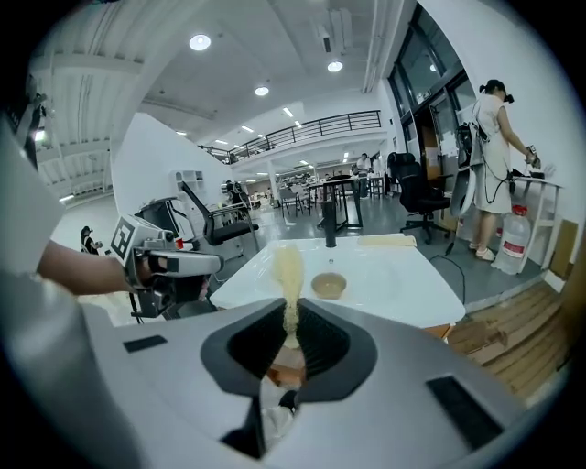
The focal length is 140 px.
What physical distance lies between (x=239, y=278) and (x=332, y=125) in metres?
6.72

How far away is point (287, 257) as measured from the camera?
0.12 m

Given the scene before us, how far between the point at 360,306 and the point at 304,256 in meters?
0.29

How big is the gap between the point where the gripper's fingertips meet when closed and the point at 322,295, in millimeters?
254

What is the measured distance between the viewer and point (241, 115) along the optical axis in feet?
16.39

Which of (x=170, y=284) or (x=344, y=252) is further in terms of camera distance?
(x=344, y=252)

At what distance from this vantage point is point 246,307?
3.32 inches

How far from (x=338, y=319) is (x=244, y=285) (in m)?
0.39

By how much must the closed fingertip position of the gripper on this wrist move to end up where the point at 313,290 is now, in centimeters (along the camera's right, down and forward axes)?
(5.9, 10.9, 23.9)

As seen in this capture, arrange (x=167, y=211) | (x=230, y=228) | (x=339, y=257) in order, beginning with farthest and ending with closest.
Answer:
(x=167, y=211)
(x=230, y=228)
(x=339, y=257)

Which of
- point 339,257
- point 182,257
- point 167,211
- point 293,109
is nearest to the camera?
point 182,257

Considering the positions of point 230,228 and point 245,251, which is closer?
point 230,228

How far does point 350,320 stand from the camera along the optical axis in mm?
70

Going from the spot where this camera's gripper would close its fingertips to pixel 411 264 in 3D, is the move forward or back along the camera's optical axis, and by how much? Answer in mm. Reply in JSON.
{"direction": "forward", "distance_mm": 222}

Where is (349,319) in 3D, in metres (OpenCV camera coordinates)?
(0.033, 0.054, 0.071)

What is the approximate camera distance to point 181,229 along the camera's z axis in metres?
2.04

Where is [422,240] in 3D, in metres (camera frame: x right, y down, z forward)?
(1.509, 0.127, 1.267)

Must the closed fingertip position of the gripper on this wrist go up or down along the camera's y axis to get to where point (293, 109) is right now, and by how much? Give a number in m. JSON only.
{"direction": "up", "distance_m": 5.463}

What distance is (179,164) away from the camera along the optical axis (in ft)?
9.82

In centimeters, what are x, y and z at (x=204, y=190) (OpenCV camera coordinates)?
(-280.1, -121.4, 379.8)

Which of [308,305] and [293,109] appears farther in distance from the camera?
[293,109]

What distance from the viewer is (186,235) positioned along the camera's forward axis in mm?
2110

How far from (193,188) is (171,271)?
444.2cm

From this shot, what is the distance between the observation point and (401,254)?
38.5cm

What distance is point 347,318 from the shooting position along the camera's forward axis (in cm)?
7.2

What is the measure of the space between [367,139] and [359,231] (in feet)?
16.54

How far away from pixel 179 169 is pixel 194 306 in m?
3.66
